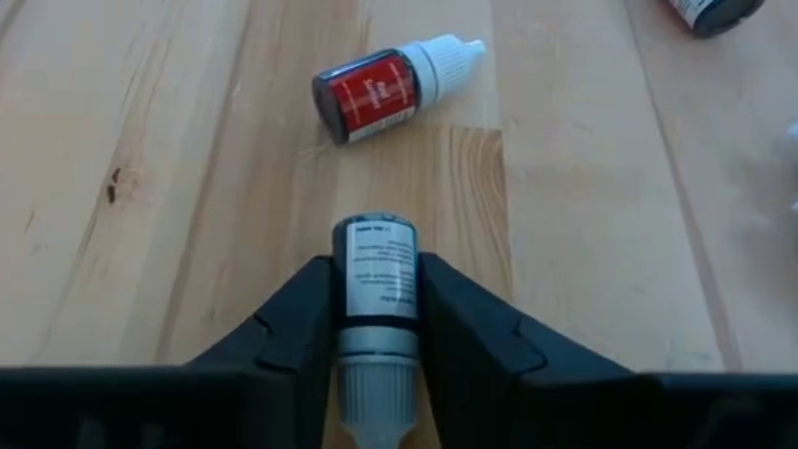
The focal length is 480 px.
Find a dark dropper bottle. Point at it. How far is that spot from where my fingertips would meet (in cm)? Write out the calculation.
Where the fingertips would meet: at (377, 279), depth ≈ 11.0 cm
Dark dropper bottle: at (373, 273), depth ≈ 9.4 cm
Ahead = object depth - fingertip depth = 9.4 - 11.0 = -1.6 cm
Right of the fingertips ≈ -0.2 cm
Down from the fingertips ≈ -0.4 cm
Distance = sqrt(ahead^2 + right^2 + down^2) = sqrt((-1.6)^2 + (-0.2)^2 + (-0.4)^2) = 1.7 cm
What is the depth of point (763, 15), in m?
0.152
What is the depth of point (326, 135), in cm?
13.2
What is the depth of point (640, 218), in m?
0.119
